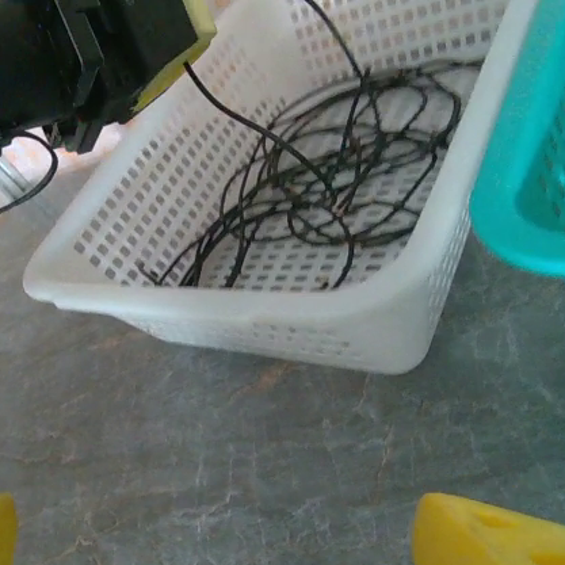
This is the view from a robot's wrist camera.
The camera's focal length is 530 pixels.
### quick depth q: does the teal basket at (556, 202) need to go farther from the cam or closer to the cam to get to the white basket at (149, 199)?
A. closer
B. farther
B

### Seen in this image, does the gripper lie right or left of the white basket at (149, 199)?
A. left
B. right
B

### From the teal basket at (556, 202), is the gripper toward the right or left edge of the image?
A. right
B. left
B

